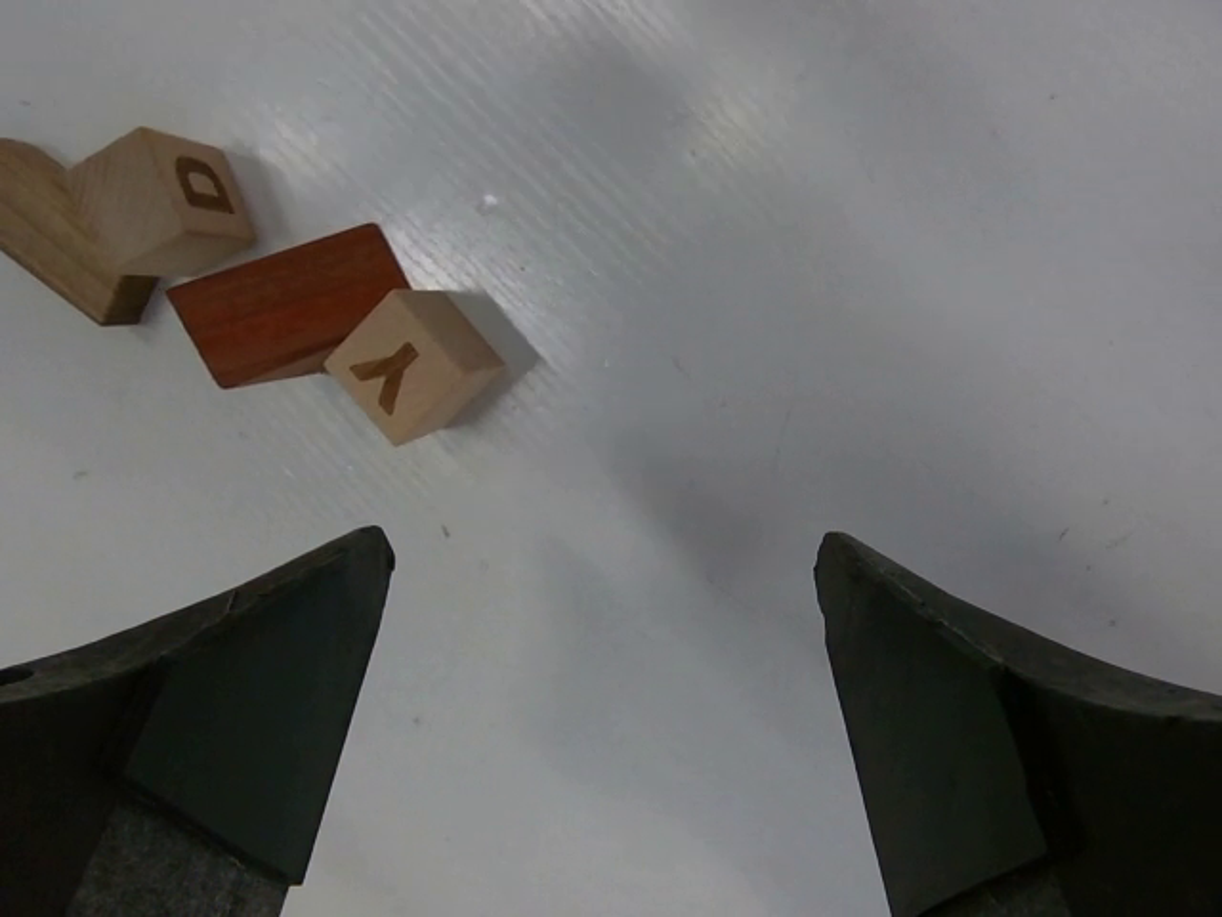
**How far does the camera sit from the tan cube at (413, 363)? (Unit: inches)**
8 inches

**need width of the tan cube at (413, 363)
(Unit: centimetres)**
4 centimetres

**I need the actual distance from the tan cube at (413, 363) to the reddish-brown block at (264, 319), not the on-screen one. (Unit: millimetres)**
45 millimetres

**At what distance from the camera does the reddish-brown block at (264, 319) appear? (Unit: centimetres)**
20 centimetres

